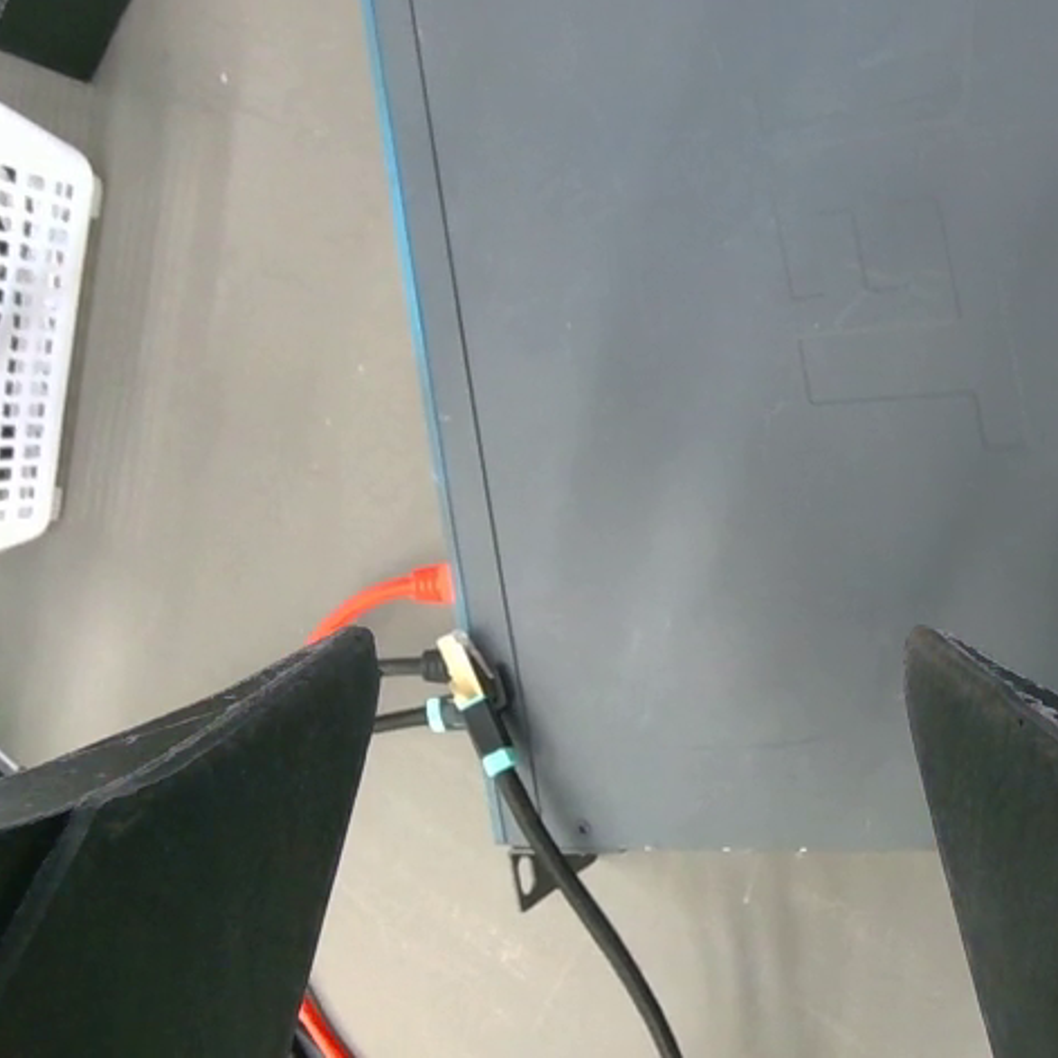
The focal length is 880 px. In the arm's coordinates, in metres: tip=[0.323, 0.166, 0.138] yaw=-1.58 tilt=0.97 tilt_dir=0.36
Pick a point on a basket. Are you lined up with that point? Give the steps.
Basket: at (21, 194)
Spot straight below the gripper: (795, 609)
Offset right in the picture ≈ -0.337 m
Offset up in the picture ≈ 0.160 m
Picture right, in the arm's axes = (cos(yaw), sin(yaw)) = (cos(-1.58), sin(-1.58)) = (-0.009, -1.000)
Picture up, in the arm's axes = (-sin(yaw), cos(yaw)) = (1.000, -0.009)
Move = offset right × picture right + offset up × picture up = -0.337 × (-0.009, -1.000) + 0.160 × (1.000, -0.009) = (0.163, 0.336) m
Goal = tip + move = (0.323, 0.166) + (0.163, 0.336) = (0.486, 0.502) m
Distance to move = √(0.163² + 0.336²) = 0.373 m
Lined up (within 0.02 m)? 0.373 ≥ 0.02, so no
